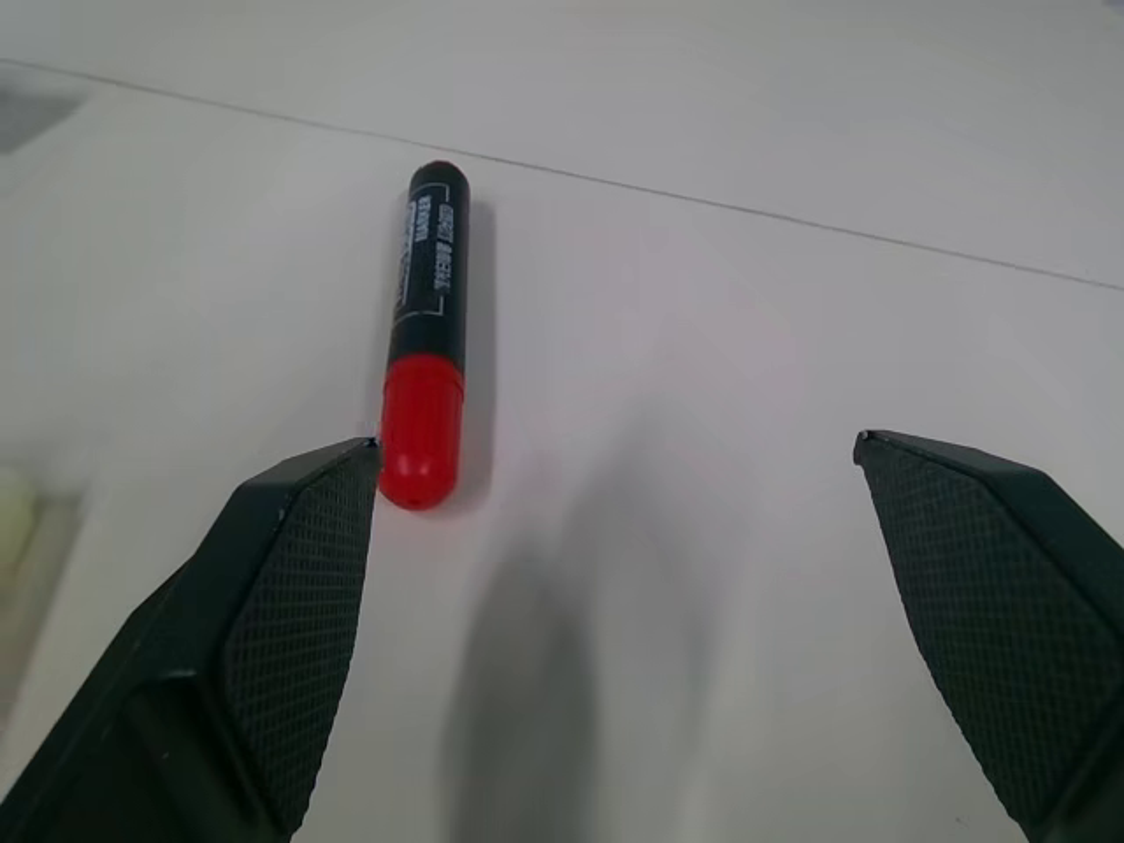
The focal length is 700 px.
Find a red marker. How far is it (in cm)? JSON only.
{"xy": [424, 387], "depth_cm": 15.1}
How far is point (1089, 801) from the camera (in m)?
0.06
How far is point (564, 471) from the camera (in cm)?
16.3
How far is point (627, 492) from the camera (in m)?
0.16
